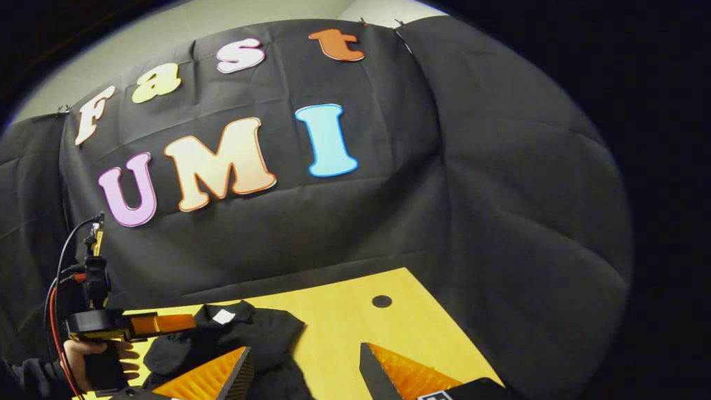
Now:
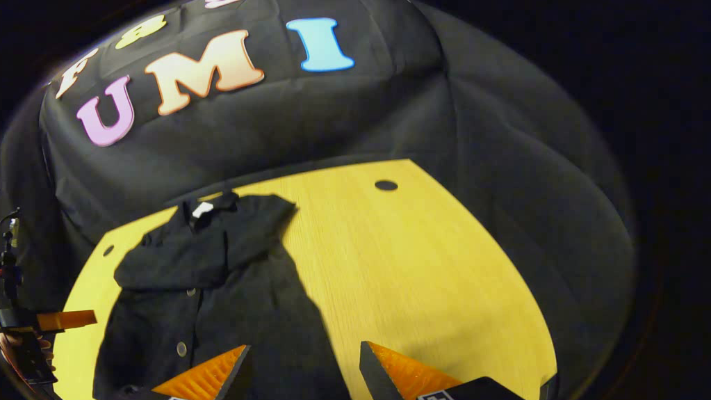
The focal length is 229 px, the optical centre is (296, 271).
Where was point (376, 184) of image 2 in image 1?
[373, 299]
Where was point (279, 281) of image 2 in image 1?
[291, 386]
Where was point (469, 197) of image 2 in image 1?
[463, 283]
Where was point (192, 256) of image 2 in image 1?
hidden
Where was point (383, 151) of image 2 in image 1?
[382, 255]
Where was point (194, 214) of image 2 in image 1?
[214, 318]
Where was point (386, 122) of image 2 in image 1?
[385, 225]
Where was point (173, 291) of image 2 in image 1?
hidden
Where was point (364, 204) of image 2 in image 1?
[362, 322]
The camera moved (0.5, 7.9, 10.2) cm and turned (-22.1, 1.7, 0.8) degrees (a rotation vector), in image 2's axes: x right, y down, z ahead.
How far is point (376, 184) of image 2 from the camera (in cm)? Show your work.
Same point in image 1: (373, 299)
Lens distortion: too large to triangulate
Depth by eye ≈ 46.3 cm
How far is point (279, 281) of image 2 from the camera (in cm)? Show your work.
Same point in image 1: (291, 386)
Lens distortion: too large to triangulate
Depth by eye ≈ 31.2 cm
